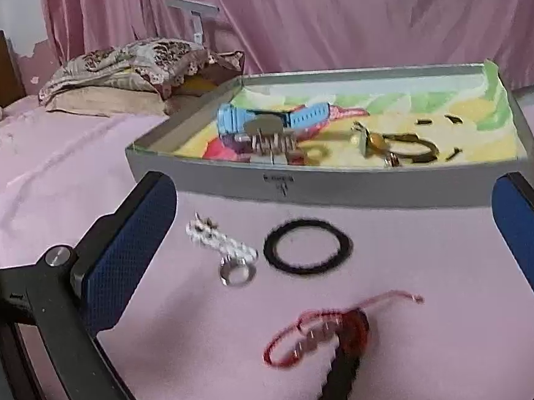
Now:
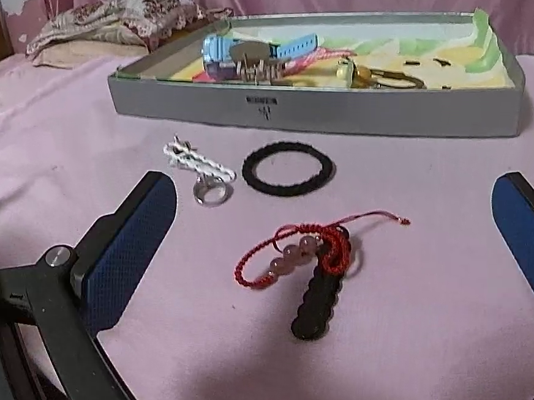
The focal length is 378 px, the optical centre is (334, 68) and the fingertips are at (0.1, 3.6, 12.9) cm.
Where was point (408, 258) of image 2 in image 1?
[422, 336]
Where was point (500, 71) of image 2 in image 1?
[511, 130]
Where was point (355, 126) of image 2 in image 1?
[370, 201]
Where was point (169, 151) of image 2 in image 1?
[191, 230]
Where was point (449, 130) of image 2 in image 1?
[462, 201]
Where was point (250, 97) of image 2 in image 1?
[267, 176]
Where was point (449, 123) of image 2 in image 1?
[462, 194]
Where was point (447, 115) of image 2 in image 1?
[459, 186]
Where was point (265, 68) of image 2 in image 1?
[280, 140]
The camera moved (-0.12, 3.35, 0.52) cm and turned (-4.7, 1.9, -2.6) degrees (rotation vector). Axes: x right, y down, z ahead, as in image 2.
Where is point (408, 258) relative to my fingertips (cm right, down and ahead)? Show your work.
Match in image 1: (422, 336)
Lens distortion: too large to triangulate
Depth by eye ≈ 15.1 cm
Right of the camera ≈ 3.3 cm
Down from the camera ≈ 8.5 cm
Offset = (right, down, depth) − fingertips = (3.3, 8.5, 15.1) − (0.1, 3.6, 12.9) = (3.2, 4.9, 2.2) cm
Between the fingers? no
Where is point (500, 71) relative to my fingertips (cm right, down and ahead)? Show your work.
Match in image 1: (511, 130)
Lens distortion: too large to triangulate
Depth by eye ≈ 31.2 cm
Right of the camera ≈ 14.7 cm
Down from the camera ≈ 0.2 cm
Offset = (right, down, depth) − fingertips = (14.7, 0.2, 31.2) − (0.1, 3.6, 12.9) = (14.6, -3.4, 18.3) cm
Between the fingers? no
